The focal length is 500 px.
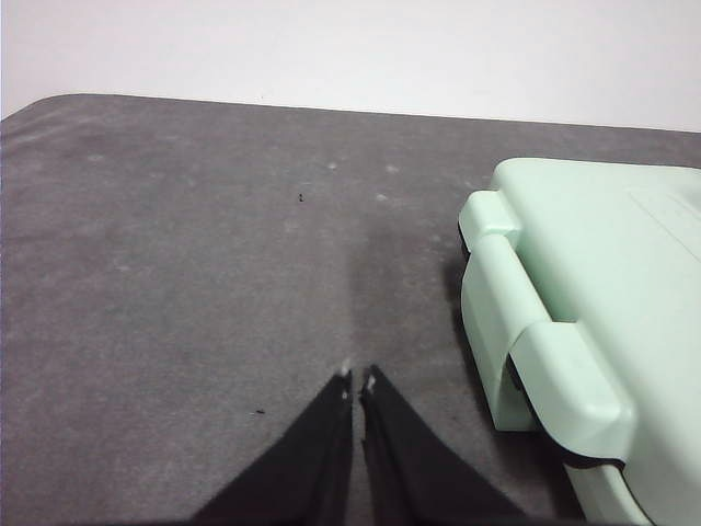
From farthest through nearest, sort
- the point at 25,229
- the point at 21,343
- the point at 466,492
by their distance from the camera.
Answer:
the point at 25,229
the point at 21,343
the point at 466,492

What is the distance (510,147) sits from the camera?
61.0 cm

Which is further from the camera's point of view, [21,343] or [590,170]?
[590,170]

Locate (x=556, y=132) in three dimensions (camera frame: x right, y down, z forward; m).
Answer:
(0.268, -0.178, 0.676)

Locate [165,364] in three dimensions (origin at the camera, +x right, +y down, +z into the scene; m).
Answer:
(-0.106, 0.055, 0.273)

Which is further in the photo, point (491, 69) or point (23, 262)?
point (491, 69)

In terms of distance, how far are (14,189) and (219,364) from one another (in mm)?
285

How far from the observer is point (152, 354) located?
278mm

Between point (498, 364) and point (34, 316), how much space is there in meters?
0.266

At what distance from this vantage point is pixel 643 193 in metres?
0.299

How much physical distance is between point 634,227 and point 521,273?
0.072 m

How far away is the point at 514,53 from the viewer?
655mm

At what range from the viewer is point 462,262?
0.383 meters

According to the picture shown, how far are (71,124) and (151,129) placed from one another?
8.7 centimetres

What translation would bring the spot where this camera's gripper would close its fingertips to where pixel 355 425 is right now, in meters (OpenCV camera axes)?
(-0.003, 0.052, 0.126)

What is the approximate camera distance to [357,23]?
2.047 ft

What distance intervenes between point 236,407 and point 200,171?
296 millimetres

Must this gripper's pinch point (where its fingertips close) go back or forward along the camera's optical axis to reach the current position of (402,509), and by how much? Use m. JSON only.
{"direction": "back", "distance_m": 0.050}

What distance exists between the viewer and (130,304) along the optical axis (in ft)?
1.025

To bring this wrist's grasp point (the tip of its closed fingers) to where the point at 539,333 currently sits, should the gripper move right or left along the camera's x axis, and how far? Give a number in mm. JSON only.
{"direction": "right", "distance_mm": 73}

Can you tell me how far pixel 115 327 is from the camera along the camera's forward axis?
29.4 centimetres

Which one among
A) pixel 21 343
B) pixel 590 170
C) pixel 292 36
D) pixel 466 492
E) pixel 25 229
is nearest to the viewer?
pixel 466 492

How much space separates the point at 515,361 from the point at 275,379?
0.127 meters

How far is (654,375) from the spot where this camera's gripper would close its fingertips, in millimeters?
115

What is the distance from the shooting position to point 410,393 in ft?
0.883

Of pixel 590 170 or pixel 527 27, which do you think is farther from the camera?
pixel 527 27

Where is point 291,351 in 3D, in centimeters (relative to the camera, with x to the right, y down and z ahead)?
(-3.9, 5.1, 28.9)
